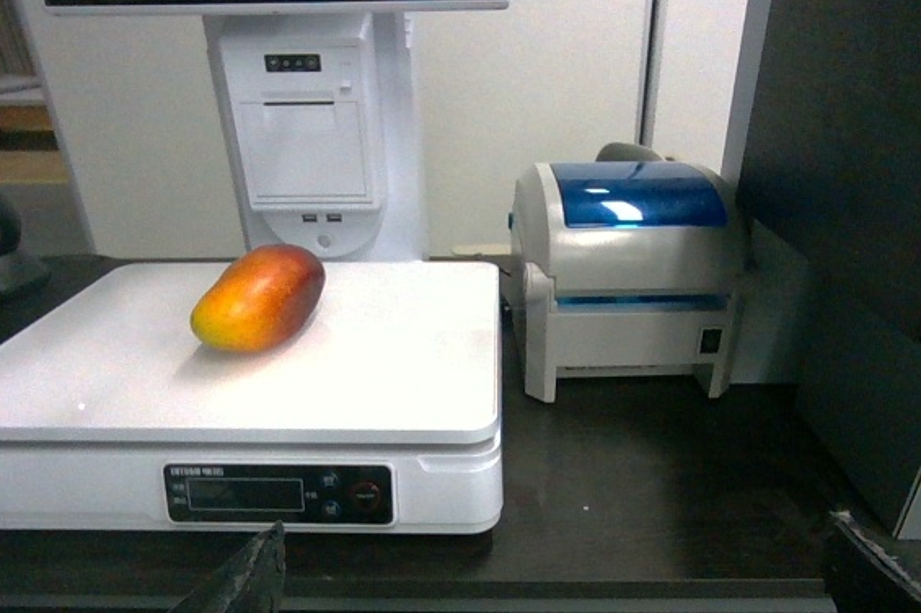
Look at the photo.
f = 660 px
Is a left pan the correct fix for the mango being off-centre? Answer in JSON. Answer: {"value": "yes"}
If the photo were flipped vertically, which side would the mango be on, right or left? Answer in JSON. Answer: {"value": "left"}
